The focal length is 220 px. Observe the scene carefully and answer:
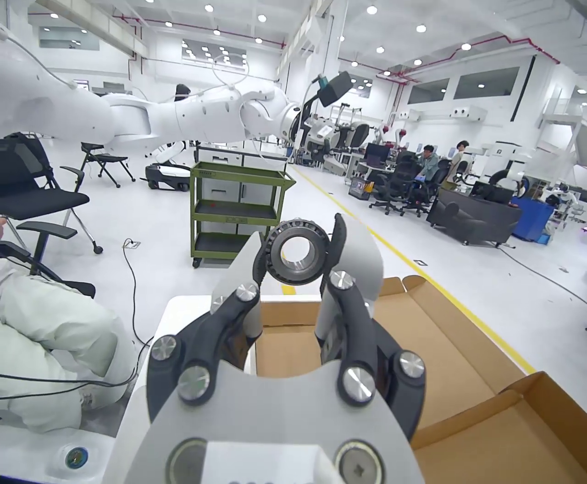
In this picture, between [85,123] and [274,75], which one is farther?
[274,75]

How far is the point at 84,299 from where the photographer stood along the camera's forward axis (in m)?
0.647

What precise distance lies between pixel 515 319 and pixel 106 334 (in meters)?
2.561

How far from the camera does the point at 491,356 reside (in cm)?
37.5

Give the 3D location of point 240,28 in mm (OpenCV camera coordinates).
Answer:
(-1105, -5016, 5120)

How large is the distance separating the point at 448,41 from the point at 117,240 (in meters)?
6.356

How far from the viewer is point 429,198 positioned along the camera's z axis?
11.159ft

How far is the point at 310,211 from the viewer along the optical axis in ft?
9.933

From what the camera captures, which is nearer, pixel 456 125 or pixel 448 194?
pixel 448 194

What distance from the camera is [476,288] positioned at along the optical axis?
1903 millimetres

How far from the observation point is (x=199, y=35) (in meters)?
5.213

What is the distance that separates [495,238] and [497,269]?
584 mm

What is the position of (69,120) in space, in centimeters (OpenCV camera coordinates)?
(-33.3, -17.2, 31.3)

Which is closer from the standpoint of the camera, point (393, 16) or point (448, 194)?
point (448, 194)

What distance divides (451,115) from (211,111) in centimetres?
631.8

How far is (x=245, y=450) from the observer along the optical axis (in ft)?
0.145

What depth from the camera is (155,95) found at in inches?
216.57

